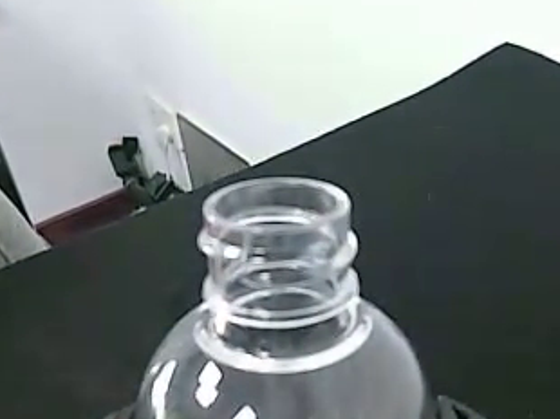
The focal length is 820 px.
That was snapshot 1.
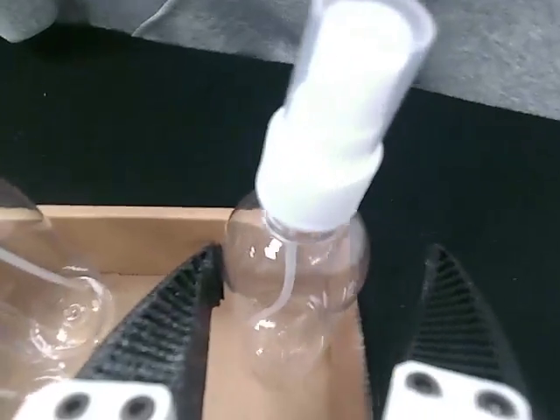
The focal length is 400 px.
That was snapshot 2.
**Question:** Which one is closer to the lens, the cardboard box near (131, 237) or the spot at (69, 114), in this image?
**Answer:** The cardboard box near (131, 237).

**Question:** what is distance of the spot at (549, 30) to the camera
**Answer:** Around 22.5 centimetres.

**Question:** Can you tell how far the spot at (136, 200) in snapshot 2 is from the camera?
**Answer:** Around 22.6 centimetres.

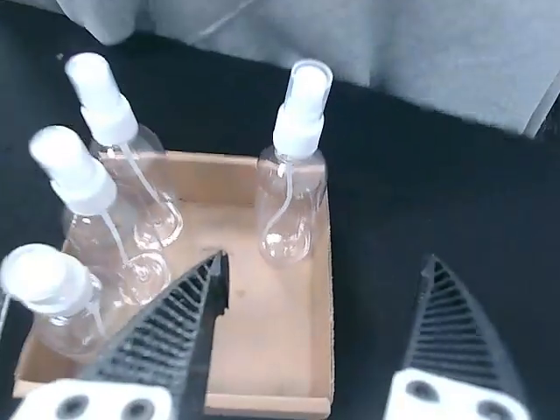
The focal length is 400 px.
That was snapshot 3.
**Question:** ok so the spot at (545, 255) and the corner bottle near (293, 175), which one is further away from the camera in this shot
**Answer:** The spot at (545, 255).

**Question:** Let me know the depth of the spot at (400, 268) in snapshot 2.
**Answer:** Around 20.0 centimetres.

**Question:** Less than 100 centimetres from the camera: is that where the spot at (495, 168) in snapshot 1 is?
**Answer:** Yes.

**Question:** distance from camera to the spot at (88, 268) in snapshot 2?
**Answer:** Around 19.3 centimetres.

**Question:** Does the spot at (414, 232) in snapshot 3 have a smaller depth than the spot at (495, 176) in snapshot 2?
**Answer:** No.

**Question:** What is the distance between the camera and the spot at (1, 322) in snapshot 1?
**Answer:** Around 43.0 centimetres.

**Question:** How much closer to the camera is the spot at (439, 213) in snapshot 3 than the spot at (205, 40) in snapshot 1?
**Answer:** 72.7 centimetres.

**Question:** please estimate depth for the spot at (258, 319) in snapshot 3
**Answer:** Around 26.1 centimetres.

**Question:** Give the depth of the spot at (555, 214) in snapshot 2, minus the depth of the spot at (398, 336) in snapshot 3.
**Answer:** -4.2 centimetres.

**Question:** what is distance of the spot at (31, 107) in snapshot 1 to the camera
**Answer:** Around 144.3 centimetres.

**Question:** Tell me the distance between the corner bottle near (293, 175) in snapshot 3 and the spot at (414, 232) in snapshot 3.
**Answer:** Around 12.7 centimetres.

